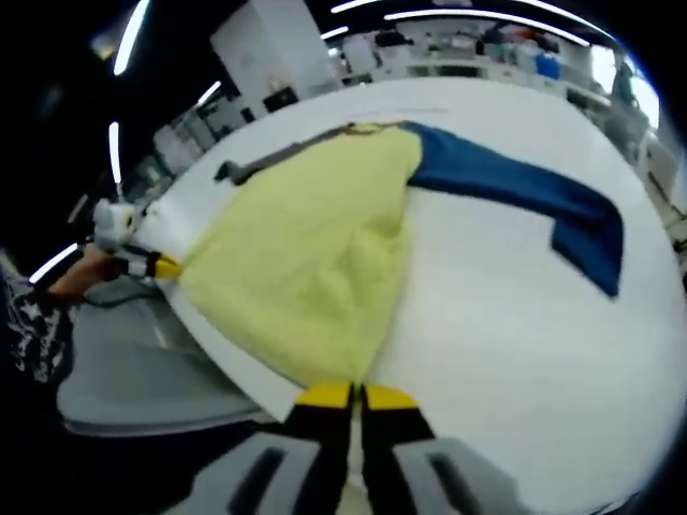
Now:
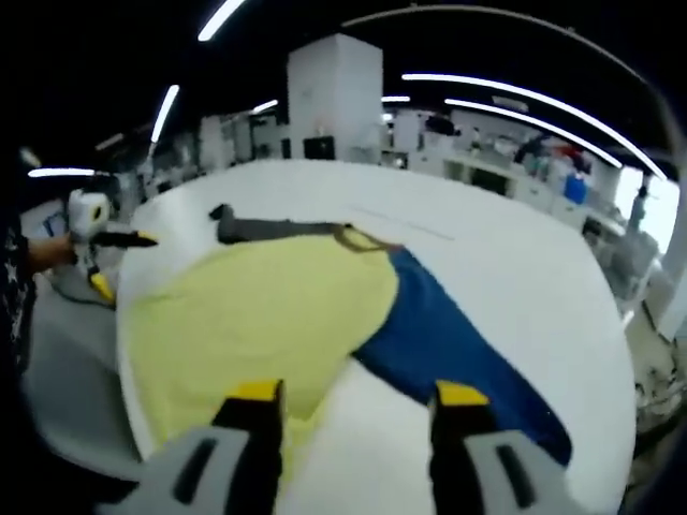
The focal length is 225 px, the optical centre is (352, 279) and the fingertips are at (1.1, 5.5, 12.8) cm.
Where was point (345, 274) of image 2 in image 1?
[369, 148]
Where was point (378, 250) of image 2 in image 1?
[388, 127]
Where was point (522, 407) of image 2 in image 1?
[566, 191]
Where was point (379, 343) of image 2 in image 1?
[425, 172]
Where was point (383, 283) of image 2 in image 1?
[405, 142]
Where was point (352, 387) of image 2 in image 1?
[422, 203]
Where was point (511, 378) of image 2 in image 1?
[549, 175]
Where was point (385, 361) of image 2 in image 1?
[439, 179]
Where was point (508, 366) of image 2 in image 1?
[539, 169]
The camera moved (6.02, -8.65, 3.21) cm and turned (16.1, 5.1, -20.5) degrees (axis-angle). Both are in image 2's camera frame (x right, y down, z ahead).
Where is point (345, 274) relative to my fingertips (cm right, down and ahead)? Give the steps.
Same point in image 1: (369, 148)
Lens distortion: too large to triangulate
Estimated depth: about 31.1 cm
Right of the camera = (x - centre x) * depth / focal length = (345 - 352) * 31.1 / 225 = -1.0 cm
Down from the camera = (y - centre y) * depth / focal length = (274 - 279) * 31.1 / 225 = -0.7 cm
Offset = (right, down, depth) - fingertips = (-1.0, -0.7, 31.1) - (1.1, 5.5, 12.8) = (-2.1, -6.2, 18.3) cm
Is that point where the fingertips would close? no
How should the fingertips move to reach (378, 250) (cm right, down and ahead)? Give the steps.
Same point in image 1: (388, 127)
Lens distortion: too large to triangulate
Estimated depth: about 35.8 cm
Right of the camera = (x - centre x) * depth / focal length = (378 - 352) * 35.8 / 225 = 4.1 cm
Down from the camera = (y - centre y) * depth / focal length = (250 - 279) * 35.8 / 225 = -4.6 cm
Offset = (right, down, depth) - fingertips = (4.1, -4.6, 35.8) - (1.1, 5.5, 12.8) = (3.0, -10.1, 23.0) cm
Is that point where the fingertips would close? no
